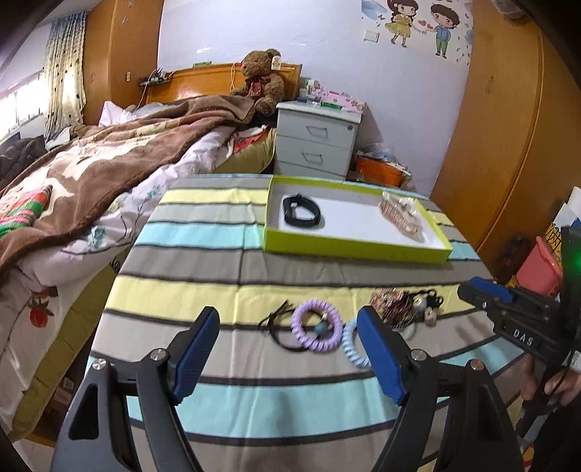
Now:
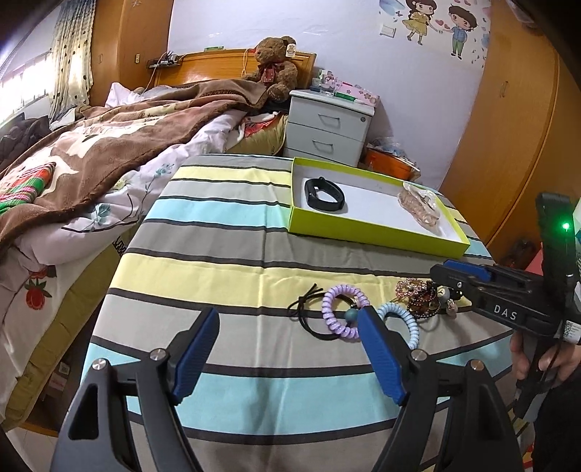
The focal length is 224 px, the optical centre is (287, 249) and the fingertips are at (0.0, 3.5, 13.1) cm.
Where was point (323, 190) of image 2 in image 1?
[301, 206]
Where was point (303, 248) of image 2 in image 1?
[277, 266]
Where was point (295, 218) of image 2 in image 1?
[269, 239]
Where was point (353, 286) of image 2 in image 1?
[324, 301]
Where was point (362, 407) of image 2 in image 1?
[331, 415]
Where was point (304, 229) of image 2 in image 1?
[279, 248]
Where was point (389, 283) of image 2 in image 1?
[363, 295]
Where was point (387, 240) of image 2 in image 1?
[363, 253]
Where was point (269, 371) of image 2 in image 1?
[242, 381]
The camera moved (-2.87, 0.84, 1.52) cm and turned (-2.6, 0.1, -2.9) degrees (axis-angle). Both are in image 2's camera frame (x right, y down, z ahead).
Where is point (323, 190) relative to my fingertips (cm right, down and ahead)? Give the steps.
In image 1: (301, 206)
Lens distortion: small
With the camera's turn undone = (301, 206) rotated by (2.6, -0.1, 2.9) degrees = (303, 196)
Disparity in x = 303 - 323 = -20 px
Pixels from centre = 303 - 287 = 16 px
Depth = (focal length × move right - pixels from centre × move ahead) / disparity = (224 × (-2.87) - 16 × 1.52) / (-20) = (-642.88 - 24.32) / (-20) = -667.2 / (-20) = 33.4 cm
Right of the camera ≈ 5.6 cm
Down from the camera ≈ -9.2 cm
Offset = (right, down, depth) - fingertips = (5.6, -9.2, 33.4) - (0.0, 3.5, 13.1) = (5.6, -12.7, 20.3) cm
Would closing now pinch that exact spot? no
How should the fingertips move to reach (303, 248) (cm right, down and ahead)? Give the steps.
In image 1: (277, 266)
Lens distortion: small
With the camera's turn undone = (277, 266) rotated by (2.6, -0.1, 2.9) degrees = (276, 255)
Disparity in x = 276 - 303 = -27 px
Pixels from centre = 276 - 287 = -11 px
Depth = (focal length × move right - pixels from centre × move ahead) / disparity = (224 × (-2.87) - (-11) × 1.52) / (-27) = (-642.88 - (-16.72)) / (-27) = -626.16 / (-27) = 23.2 cm
Right of the camera = (x - centre x) × depth / focal length = (303 - 287) × 23.2 / 224 = 1.7 cm
Down from the camera = (y - centre y) × depth / focal length = (248 - 249) × 23.2 / 224 = -0.1 cm
Offset = (right, down, depth) - fingertips = (1.7, -0.1, 23.2) - (0.0, 3.5, 13.1) = (1.7, -3.6, 10.1) cm
Would closing now pinch that exact spot? no
